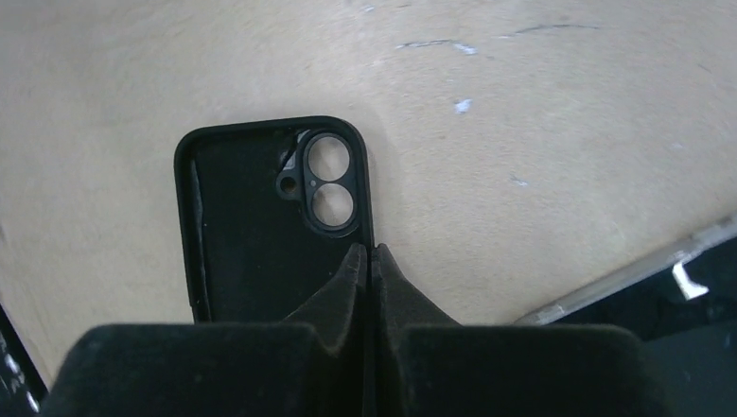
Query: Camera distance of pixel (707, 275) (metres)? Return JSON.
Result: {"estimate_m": 0.145}
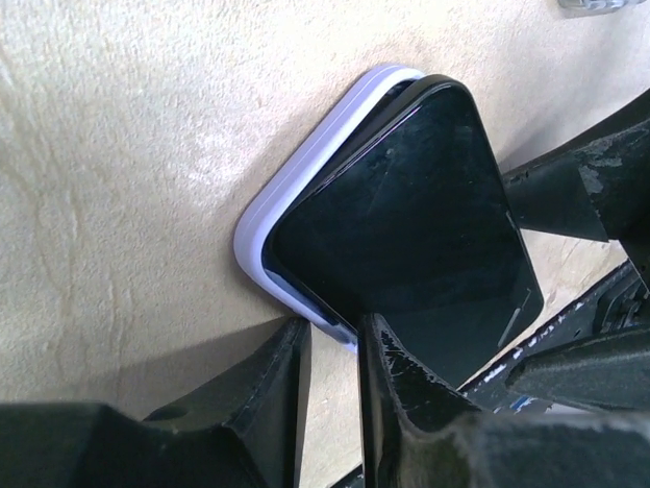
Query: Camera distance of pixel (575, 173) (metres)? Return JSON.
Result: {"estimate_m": 0.167}
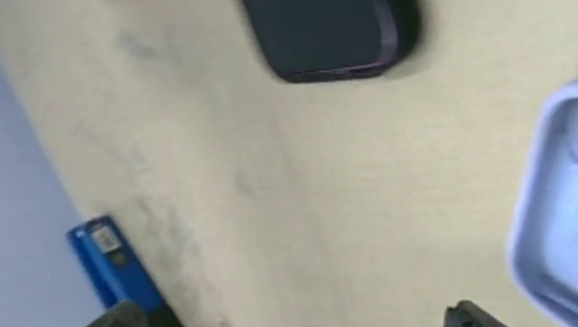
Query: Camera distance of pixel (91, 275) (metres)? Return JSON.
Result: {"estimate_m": 0.556}
